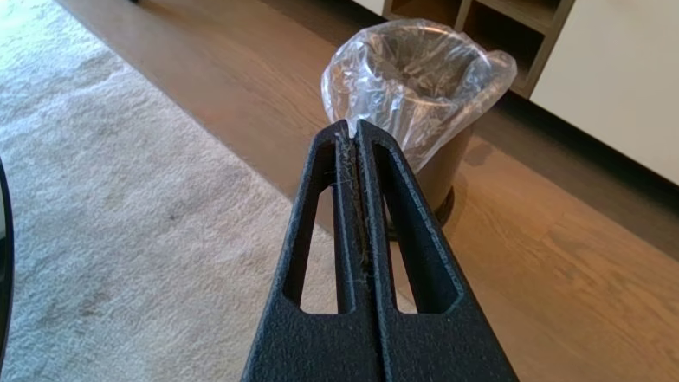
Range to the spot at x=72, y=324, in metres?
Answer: Roughly 0.837 metres.
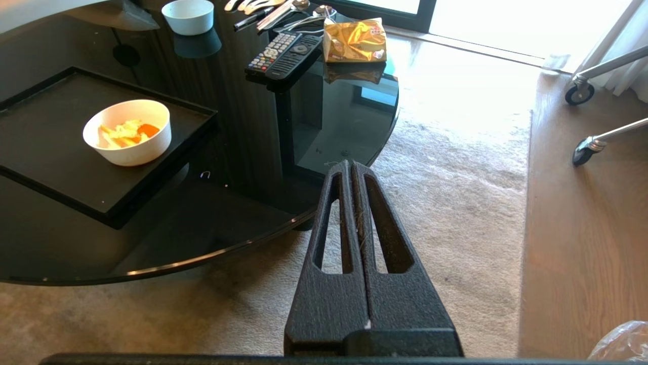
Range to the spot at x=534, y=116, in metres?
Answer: Roughly 1.356 metres.
